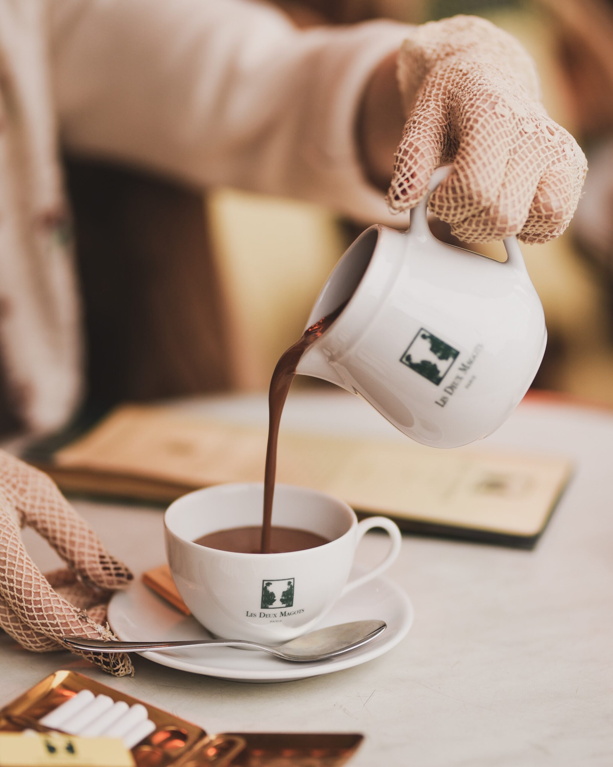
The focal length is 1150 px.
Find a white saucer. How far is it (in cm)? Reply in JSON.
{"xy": [257, 665], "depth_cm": 54.9}
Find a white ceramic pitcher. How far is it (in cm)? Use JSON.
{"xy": [431, 332], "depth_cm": 52.7}
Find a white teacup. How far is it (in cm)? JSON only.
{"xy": [265, 575], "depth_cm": 55.4}
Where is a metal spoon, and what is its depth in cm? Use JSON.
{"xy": [287, 650], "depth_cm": 56.2}
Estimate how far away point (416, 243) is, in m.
0.539
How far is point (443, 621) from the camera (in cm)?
62.4
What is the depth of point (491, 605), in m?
0.645
